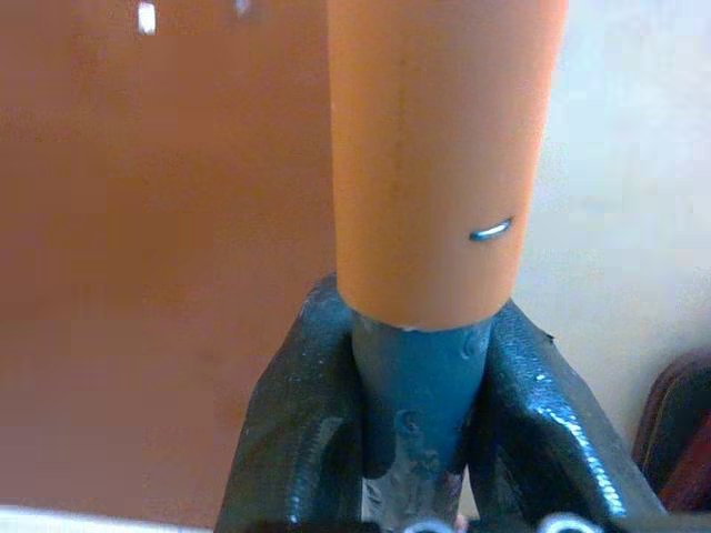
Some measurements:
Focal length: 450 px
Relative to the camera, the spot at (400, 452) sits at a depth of 7.1 centimeters.
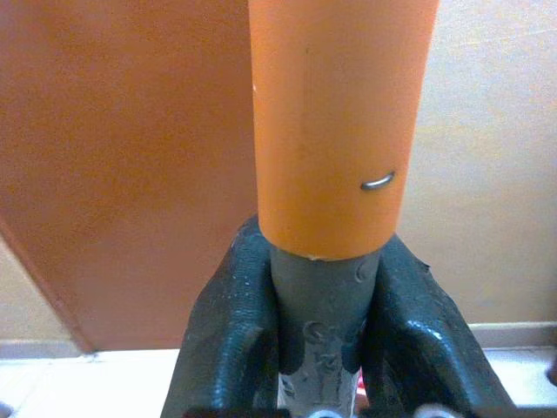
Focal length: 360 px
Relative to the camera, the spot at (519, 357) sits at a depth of 87.8 centimeters.
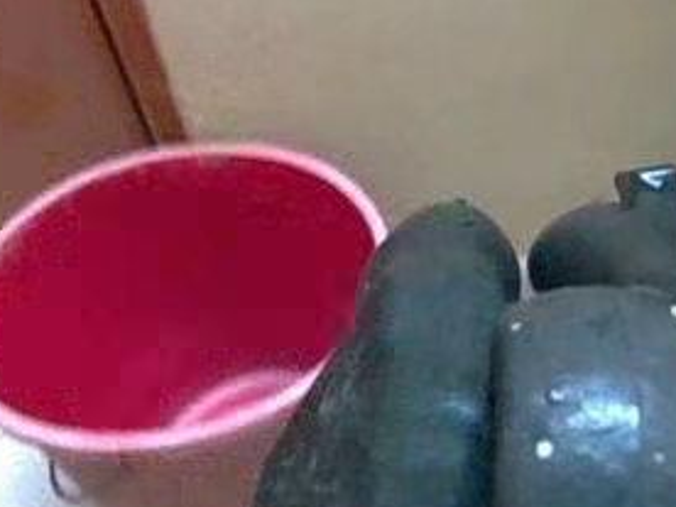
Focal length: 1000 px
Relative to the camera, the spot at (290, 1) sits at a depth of 73.0 centimeters.
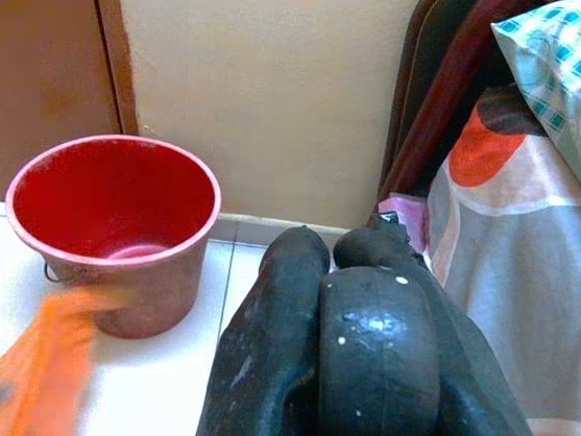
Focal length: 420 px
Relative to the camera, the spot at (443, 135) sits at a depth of 57.2 centimeters.
